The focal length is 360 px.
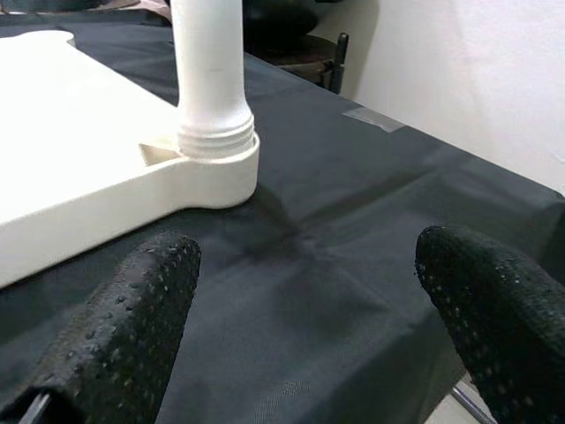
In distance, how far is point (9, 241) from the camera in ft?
0.603

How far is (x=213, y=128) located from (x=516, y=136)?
0.675 m

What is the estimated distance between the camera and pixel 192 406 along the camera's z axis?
156mm

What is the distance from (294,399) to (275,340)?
0.031 metres

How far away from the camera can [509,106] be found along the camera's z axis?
2.238 feet

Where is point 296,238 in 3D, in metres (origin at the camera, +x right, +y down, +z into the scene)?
(0.007, 0.018, 0.248)

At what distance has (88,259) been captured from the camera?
0.718ft

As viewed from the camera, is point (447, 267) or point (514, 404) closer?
point (514, 404)

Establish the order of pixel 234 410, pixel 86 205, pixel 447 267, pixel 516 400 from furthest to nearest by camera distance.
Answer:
pixel 86 205
pixel 234 410
pixel 447 267
pixel 516 400

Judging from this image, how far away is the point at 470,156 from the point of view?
0.367 m

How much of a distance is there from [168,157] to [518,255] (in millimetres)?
232

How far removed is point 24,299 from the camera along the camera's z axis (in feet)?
0.627

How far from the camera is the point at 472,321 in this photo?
0.075 meters

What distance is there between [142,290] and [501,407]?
71 millimetres

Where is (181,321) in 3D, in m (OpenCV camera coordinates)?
(-0.024, 0.025, 0.082)

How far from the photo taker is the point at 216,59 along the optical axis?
0.719ft

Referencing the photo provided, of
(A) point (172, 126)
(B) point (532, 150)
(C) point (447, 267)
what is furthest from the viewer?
(B) point (532, 150)

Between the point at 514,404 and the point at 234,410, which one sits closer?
the point at 514,404

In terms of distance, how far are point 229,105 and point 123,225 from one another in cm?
10.5

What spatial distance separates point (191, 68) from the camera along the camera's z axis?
22.3cm

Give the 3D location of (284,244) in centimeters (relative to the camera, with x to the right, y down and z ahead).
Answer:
(-0.1, 2.2, 24.2)

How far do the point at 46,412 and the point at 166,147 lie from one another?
8.90 inches
